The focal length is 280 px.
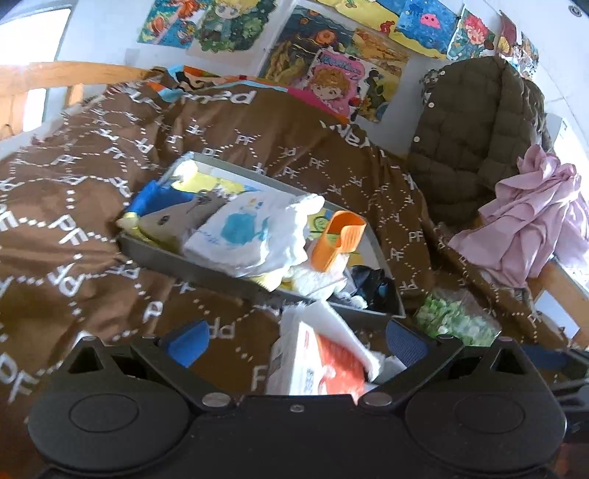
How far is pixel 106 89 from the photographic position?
1.589 feet

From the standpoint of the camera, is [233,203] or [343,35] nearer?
[233,203]

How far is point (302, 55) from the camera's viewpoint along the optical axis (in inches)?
33.72

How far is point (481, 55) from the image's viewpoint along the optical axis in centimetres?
84.0

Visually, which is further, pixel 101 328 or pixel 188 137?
pixel 188 137

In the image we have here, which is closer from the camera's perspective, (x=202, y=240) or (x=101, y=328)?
(x=101, y=328)

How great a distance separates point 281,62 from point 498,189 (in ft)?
2.851

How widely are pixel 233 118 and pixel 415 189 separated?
1.668ft

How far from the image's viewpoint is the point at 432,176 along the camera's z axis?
29.38 inches

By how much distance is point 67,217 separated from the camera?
18.3 centimetres

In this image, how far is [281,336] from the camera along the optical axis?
24.7 centimetres

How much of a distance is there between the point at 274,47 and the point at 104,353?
3.666 feet

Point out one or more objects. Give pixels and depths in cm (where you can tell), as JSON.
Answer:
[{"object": "orange band", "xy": [339, 236]}, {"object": "grey tray", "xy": [206, 273], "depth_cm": 26.5}]

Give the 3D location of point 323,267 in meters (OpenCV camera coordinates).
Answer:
(0.030, 0.015, 0.317)

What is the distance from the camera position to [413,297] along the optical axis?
0.405 meters

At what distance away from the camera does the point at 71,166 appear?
0.229 metres

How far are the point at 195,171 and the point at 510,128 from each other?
2.736ft

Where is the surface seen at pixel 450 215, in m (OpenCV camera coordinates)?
(0.451, -0.114, 0.723)
